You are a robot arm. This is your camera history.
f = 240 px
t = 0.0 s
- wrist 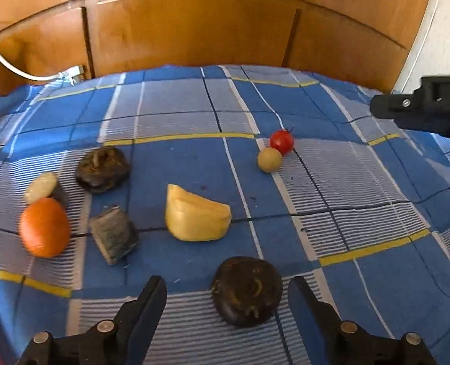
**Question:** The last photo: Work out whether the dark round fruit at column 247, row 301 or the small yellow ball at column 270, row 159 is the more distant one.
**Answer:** The small yellow ball

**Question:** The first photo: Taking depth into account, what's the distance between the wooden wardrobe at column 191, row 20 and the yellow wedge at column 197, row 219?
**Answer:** About 38 cm

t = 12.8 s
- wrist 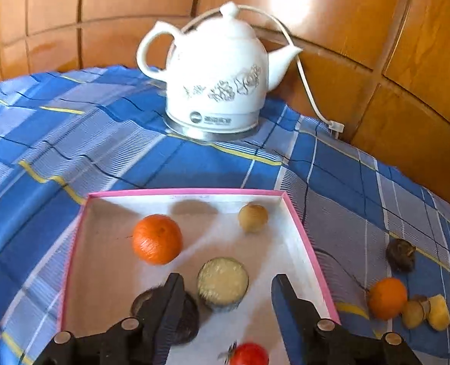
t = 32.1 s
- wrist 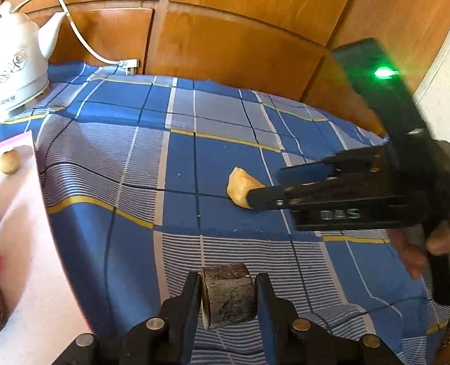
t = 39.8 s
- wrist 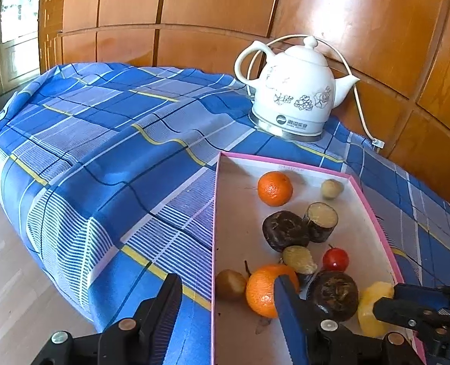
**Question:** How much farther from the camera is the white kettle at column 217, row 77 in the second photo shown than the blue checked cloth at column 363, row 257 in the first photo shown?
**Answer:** 11 cm

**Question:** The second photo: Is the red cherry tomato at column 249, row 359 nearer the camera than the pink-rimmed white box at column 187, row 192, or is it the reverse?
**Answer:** The red cherry tomato

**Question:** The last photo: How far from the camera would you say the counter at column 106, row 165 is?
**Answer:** About 27 cm

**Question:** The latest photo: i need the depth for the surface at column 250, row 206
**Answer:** About 25 cm

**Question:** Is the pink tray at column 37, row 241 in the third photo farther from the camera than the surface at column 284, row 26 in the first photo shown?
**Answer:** No

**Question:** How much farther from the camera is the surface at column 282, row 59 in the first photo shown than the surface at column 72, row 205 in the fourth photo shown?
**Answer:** 23 cm

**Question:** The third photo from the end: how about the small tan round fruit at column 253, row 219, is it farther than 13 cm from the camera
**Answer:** Yes

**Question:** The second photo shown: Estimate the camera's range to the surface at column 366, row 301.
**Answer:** About 18 cm

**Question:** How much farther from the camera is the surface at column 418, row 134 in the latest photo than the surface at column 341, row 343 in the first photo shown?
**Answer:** 37 cm

